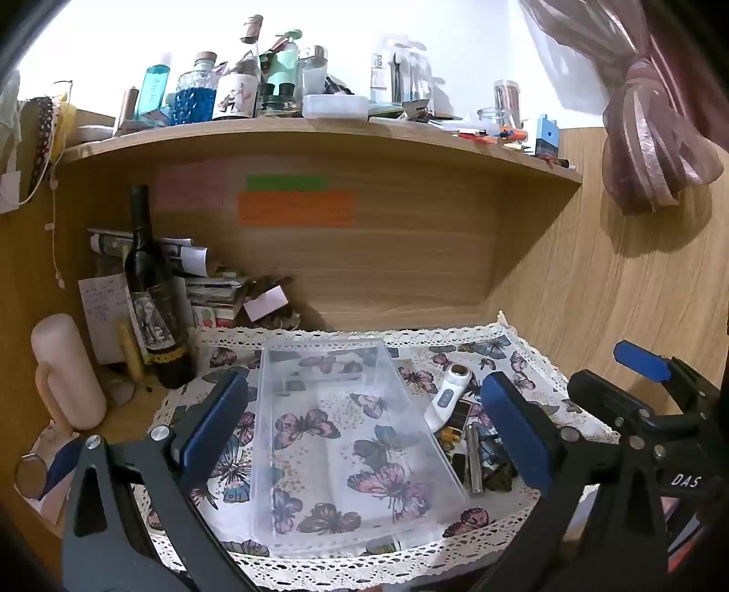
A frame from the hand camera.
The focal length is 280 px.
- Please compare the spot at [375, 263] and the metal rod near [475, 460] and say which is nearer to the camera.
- The metal rod near [475, 460] is closer.
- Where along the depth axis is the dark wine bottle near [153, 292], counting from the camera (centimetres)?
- 28.5 centimetres, roughly.
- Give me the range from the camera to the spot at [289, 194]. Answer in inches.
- 17.9 inches or so.
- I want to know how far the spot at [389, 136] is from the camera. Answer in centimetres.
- 25.4 centimetres or so.
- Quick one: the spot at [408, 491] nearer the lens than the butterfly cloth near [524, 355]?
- yes
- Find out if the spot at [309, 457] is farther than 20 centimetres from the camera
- yes
